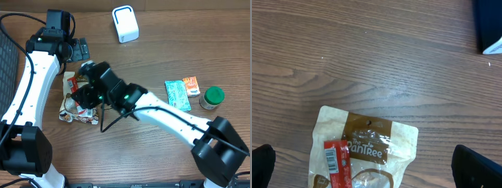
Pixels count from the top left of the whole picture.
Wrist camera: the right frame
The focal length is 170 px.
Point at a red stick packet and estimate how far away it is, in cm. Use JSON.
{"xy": [338, 163], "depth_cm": 22.8}
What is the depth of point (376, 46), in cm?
27.3
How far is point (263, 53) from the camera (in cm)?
26.7
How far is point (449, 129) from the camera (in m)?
0.269
